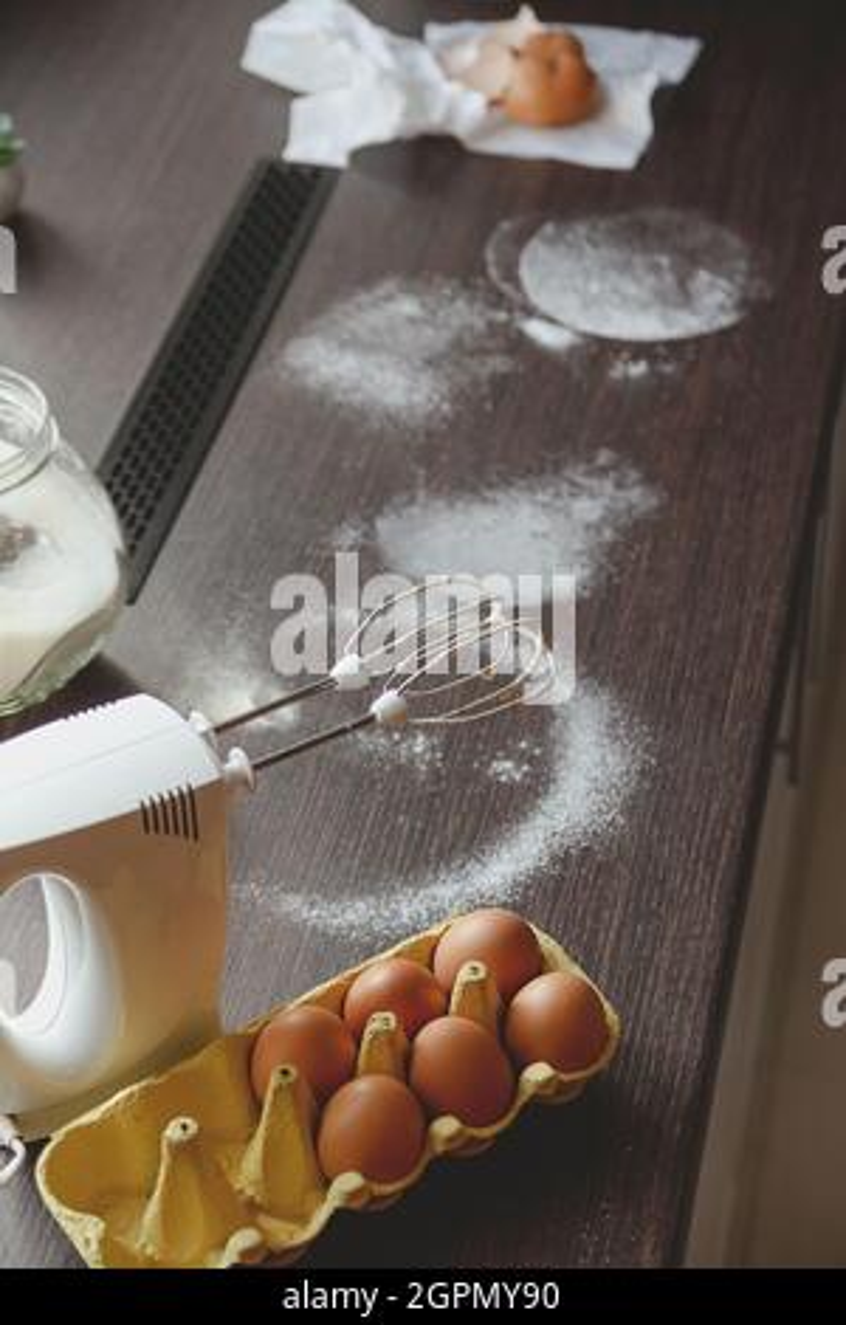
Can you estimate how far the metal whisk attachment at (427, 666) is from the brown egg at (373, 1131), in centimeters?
roughly 32.9 cm
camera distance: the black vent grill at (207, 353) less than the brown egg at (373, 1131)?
no
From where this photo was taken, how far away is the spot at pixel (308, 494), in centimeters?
roughly 161.4 cm
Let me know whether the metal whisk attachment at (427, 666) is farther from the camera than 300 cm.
no
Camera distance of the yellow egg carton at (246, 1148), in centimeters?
roughly 126.1 cm
